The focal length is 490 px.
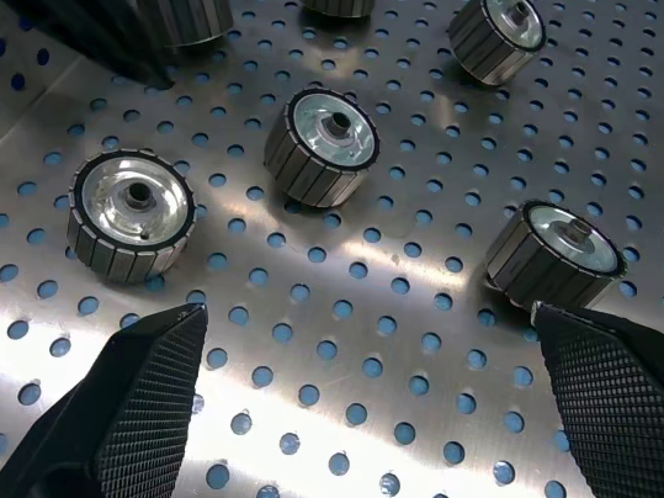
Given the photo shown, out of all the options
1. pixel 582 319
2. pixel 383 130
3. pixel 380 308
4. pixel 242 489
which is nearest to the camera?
pixel 582 319

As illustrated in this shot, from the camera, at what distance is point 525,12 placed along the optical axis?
8.57 inches

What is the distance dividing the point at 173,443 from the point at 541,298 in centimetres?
12.5

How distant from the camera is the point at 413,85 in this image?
228 millimetres

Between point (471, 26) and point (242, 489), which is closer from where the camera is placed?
point (242, 489)

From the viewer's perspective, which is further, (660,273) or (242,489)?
(660,273)

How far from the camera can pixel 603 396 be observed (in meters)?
0.080

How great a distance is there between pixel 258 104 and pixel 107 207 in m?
0.091

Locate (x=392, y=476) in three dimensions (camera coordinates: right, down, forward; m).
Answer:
(0.018, 0.068, 0.144)

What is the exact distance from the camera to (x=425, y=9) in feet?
0.839

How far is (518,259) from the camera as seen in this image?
160 mm

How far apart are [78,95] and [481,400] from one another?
19.2cm

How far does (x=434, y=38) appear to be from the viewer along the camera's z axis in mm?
246

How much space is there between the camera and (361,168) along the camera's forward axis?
16.8 cm

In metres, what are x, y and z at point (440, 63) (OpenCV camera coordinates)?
(0.052, -0.089, 0.238)

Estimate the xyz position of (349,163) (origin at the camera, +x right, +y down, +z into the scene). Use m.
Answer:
(0.006, -0.029, 0.167)

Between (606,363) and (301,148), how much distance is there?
110mm

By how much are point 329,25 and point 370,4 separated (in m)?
0.021

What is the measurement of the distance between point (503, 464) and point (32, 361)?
0.149 meters

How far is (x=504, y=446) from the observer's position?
0.154m

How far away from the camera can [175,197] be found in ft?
0.503

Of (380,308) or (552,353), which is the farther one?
(380,308)

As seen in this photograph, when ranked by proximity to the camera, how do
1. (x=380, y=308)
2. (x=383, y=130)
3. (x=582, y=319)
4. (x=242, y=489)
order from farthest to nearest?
(x=383, y=130) → (x=380, y=308) → (x=242, y=489) → (x=582, y=319)
